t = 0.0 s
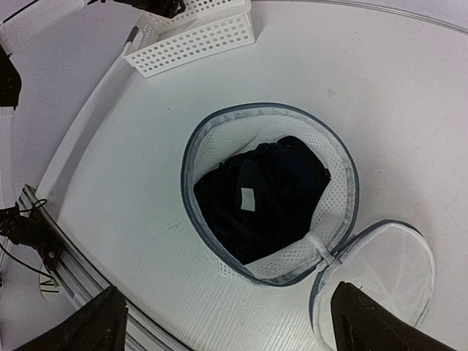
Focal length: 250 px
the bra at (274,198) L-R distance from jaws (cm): right 4.7
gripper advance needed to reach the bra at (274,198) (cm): 15.7
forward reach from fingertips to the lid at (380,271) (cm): 7.4
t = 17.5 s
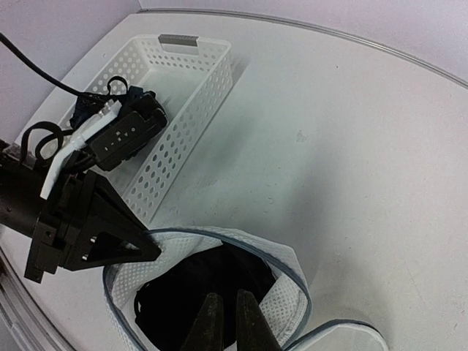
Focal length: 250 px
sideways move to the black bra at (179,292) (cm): left 5.0
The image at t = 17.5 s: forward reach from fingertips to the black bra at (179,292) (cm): 9.6
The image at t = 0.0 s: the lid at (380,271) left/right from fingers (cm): right 14.2
